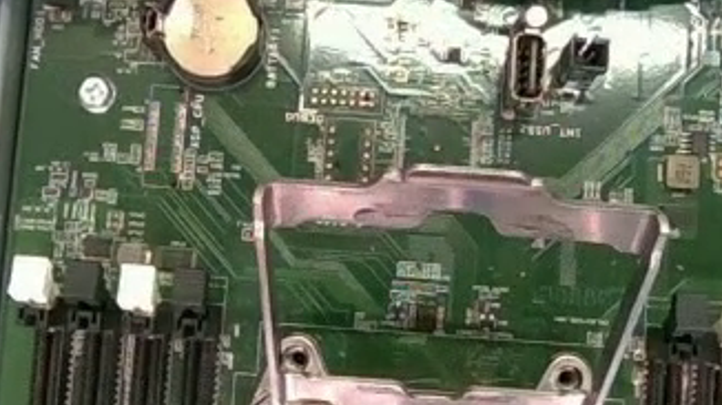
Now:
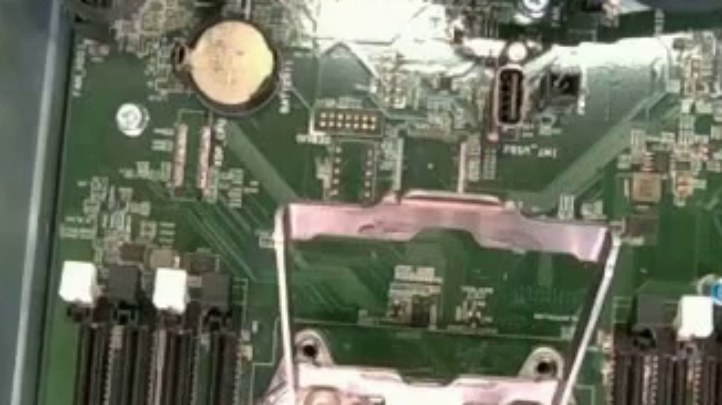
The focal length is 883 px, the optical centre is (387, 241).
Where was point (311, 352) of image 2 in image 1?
[300, 361]
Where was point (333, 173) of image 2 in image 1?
[326, 156]
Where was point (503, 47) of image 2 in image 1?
[520, 12]
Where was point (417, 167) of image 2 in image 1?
[422, 149]
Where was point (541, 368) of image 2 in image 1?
[563, 379]
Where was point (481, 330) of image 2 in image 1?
[495, 335]
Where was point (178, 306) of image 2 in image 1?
[146, 307]
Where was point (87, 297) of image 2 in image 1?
[41, 297]
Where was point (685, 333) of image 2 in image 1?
out of view
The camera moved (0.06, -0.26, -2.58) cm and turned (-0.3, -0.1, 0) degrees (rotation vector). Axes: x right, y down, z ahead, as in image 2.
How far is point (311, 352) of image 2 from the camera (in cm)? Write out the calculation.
In image 1: (300, 361)
Lens distortion: small
With the camera's turn undone = (300, 361) rotated by (0.3, 0.1, 0) degrees = (302, 356)
Parallax in x = 302 − 311 = -9 px, too small to triangulate
Estimated depth ≈ 20.7 cm
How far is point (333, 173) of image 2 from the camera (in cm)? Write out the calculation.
In image 1: (326, 156)
Lens distortion: small
With the camera's turn undone = (326, 156) rotated by (0.3, 0.1, 0) degrees = (328, 151)
Parallax in y = 151 − 173 = -22 px
Pixels from centre = 151 − 241 = -90 px
Depth = (focal length × move down − pixels from centre × move ahead) ÷ parallax = (883 × (-0.26) − (-90) × (-2.58)) ÷ (-22) = (-229.58 − 232.2) ÷ (-22) = -461.78 ÷ (-22) = 21.0 cm
